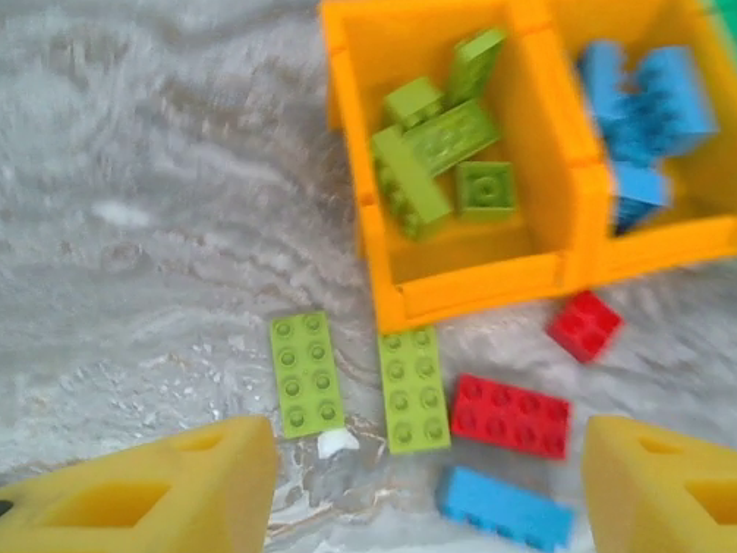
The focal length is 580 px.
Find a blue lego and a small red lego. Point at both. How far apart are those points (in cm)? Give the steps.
Blue lego: at (506, 508), depth ≈ 27.7 cm
Small red lego: at (585, 324), depth ≈ 33.1 cm
Gap in the image plane ≈ 9.6 cm
Depth gap = 33.1 − 27.7 = 5.4 cm
Distance = √(gap in the image plane² + depth gap²) = √(9.6² + 5.4²) = 11.0 cm
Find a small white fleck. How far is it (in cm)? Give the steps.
Location: (336, 442)
Edges: (317, 447), (354, 437)
Size in pixels = √((354 − 317)² + (447 − 437)²) = 38 px
Real size ≈ 2.0 cm
Distance from the camera = focal length × real size ÷ size in pixels = 580 × 2.0 ÷ 38 = 30.5 cm
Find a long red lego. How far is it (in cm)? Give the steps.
Location: (510, 415)
Edges: (451, 402), (569, 433)
Size in pixels = √((569 − 451)² + (433 − 402)²) = 122 px
Real size ≈ 6.6 cm
Distance from the camera = focal length × real size ÷ size in pixels = 580 × 6.6 ÷ 122 = 31.4 cm
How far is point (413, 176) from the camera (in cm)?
33.2
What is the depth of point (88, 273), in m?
0.320
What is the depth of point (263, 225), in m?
0.345
